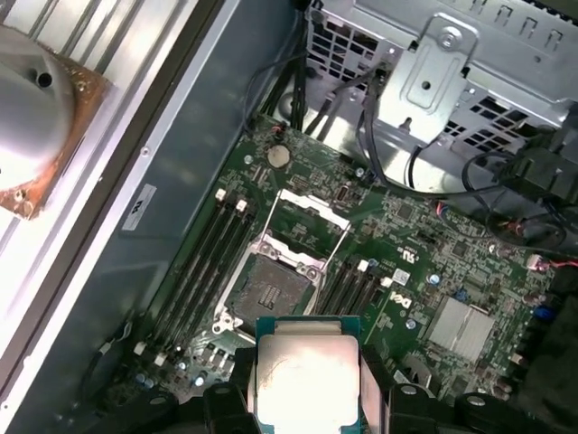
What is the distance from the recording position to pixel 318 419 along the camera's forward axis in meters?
0.149

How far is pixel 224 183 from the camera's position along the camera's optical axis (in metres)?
0.324

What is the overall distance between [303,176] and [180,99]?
0.536 ft

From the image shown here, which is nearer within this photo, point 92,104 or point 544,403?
point 544,403

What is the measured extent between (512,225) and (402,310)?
12.1cm

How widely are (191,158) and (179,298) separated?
5.19 inches

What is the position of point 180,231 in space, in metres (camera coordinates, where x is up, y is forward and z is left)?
(-0.010, 0.305, 0.091)

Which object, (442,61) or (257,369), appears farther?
(442,61)

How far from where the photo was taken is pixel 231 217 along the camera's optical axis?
1.047 ft

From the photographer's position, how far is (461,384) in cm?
30.8

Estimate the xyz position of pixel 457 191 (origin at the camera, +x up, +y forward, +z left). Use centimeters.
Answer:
(2.8, 33.4, -15.9)

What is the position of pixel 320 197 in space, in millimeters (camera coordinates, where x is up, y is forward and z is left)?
(21, 322, -30)

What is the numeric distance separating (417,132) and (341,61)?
10.6 cm

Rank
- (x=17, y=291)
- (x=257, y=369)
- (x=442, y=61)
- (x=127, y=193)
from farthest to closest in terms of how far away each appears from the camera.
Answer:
(x=17, y=291) > (x=442, y=61) > (x=127, y=193) > (x=257, y=369)

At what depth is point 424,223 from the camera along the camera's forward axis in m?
0.318

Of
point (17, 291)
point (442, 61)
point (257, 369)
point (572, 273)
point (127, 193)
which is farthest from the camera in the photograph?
point (17, 291)

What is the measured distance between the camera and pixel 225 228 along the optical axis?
1.044 feet

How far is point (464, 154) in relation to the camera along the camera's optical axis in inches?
13.31

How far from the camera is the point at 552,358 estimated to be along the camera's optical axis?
26.8cm

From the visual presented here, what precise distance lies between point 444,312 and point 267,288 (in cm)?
15.2

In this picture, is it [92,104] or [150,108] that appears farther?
[92,104]

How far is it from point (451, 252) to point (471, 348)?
82 mm

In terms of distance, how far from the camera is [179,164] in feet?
0.771
